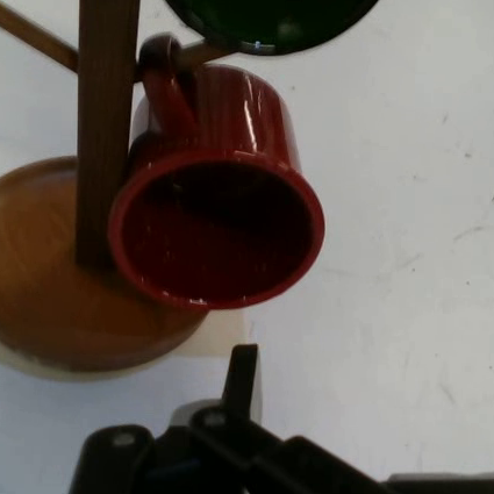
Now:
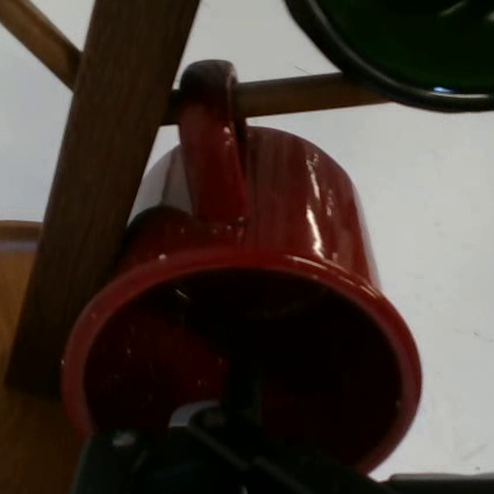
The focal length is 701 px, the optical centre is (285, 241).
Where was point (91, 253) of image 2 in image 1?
[110, 170]
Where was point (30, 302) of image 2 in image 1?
[81, 208]
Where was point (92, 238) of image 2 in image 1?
[108, 161]
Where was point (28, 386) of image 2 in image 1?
[91, 263]
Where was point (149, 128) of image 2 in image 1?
[125, 89]
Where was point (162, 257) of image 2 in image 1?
[149, 165]
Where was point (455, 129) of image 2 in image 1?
[398, 5]
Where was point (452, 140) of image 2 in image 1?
[396, 15]
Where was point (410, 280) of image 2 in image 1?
[361, 146]
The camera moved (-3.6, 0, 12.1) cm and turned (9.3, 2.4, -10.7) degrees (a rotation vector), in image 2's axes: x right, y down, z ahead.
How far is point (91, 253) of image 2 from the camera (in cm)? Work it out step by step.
In image 1: (110, 170)
Lens distortion: small
With the camera's turn undone = (110, 170) rotated by (-9.3, -2.4, 10.7) degrees = (86, 249)
Disparity in x = 86 - 91 = -5 px, too small to triangulate
Depth: about 19.8 cm
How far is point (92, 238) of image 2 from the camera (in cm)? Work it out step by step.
In image 1: (108, 161)
Lens distortion: small
With the camera's turn undone = (108, 161) rotated by (-9.3, -2.4, 10.7) degrees = (86, 240)
Disparity in x = 86 - 92 = -6 px, too small to triangulate
Depth: about 19.5 cm
